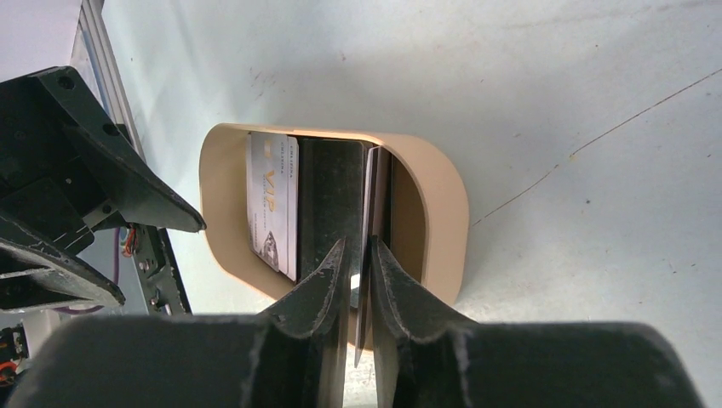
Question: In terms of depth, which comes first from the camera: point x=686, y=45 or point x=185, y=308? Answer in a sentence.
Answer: Looking at point x=686, y=45 and point x=185, y=308, what sits nearer the lens is point x=686, y=45.

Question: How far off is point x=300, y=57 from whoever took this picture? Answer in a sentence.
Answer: From where the picture was taken, point x=300, y=57 is about 237 millimetres away.

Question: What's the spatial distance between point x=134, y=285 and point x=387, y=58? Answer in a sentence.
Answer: The straight-line distance between point x=134, y=285 and point x=387, y=58 is 527 millimetres.

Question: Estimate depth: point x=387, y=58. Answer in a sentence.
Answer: Looking through the camera, point x=387, y=58 is about 192 millimetres away.

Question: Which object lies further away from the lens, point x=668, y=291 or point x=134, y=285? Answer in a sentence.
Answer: Of the two, point x=668, y=291 and point x=134, y=285, the farther is point x=134, y=285.

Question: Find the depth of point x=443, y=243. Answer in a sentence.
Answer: From the viewpoint of this photo, point x=443, y=243 is 152 millimetres away.

